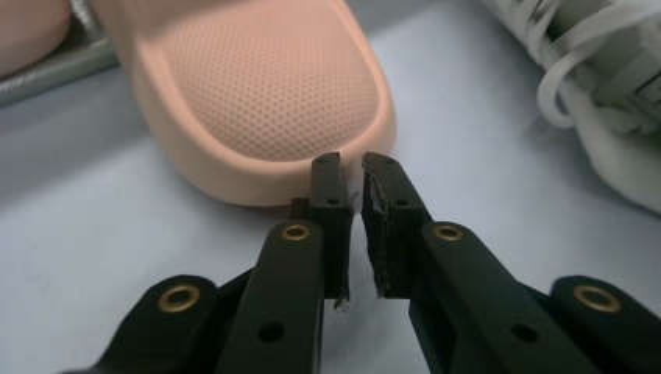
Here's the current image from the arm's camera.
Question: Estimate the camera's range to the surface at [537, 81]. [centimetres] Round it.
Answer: 18 cm

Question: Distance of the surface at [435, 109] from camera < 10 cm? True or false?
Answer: False

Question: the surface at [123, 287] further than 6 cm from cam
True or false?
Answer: True

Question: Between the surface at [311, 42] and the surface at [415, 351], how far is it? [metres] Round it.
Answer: 0.11 m

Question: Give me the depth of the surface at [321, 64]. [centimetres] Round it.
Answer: 11 cm

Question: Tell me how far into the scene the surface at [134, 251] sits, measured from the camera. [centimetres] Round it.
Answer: 11 cm

